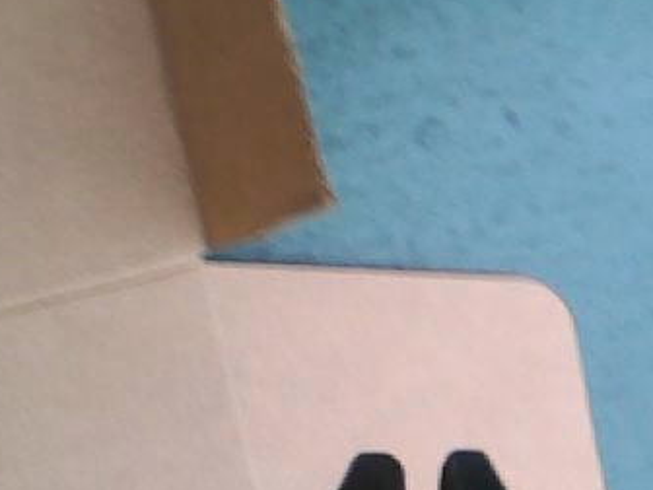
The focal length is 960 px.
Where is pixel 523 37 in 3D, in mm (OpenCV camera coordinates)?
(57, -59, 274)

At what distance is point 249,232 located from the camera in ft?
0.777

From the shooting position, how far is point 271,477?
265mm

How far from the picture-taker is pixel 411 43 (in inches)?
10.52

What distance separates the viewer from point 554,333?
28.1 cm

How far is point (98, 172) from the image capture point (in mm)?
248

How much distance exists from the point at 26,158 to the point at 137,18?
0.045m

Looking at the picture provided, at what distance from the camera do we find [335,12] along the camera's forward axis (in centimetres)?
26.2

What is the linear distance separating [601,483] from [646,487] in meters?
0.016

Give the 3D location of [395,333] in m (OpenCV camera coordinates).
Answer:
(0.019, 0.025, 0.268)

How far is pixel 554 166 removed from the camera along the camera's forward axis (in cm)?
27.8

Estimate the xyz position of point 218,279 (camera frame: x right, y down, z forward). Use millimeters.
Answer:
(-28, 9, 256)

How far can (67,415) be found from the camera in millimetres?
251

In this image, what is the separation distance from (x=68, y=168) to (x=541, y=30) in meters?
0.136

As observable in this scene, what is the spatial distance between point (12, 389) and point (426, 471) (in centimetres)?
11.4

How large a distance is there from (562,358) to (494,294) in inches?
1.19

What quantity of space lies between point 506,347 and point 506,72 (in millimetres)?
79

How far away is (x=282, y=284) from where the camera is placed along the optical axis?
26.0 cm
